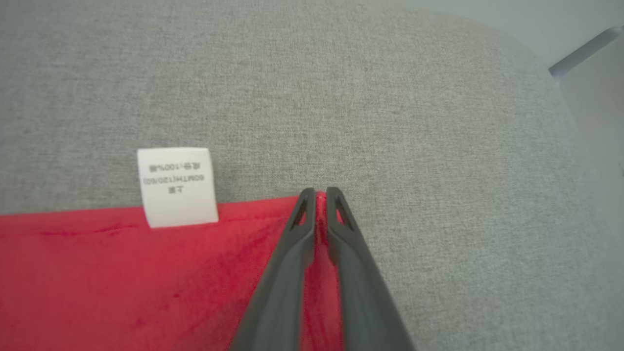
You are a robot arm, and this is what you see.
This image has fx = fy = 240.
Locate a white care label with one point. If something is missing from the image, reply "null". (177, 188)
What distance separates the surface at (49, 98) from the camera (centimetres)? Round it. About 11 cm from the camera.
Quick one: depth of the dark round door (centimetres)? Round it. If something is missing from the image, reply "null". null
